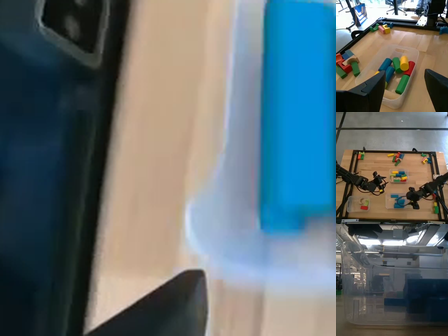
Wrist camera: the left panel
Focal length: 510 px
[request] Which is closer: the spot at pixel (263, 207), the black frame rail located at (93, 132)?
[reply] The spot at pixel (263, 207).
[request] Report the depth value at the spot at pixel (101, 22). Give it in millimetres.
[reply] ~285 mm.
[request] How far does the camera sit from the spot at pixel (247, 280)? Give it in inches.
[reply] ~9.2 in.
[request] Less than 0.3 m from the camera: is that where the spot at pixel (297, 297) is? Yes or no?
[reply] Yes.
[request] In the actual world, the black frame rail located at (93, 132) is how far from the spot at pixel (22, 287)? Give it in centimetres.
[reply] ~30.5 cm.
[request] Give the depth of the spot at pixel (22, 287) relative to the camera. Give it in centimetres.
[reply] ~53.9 cm.
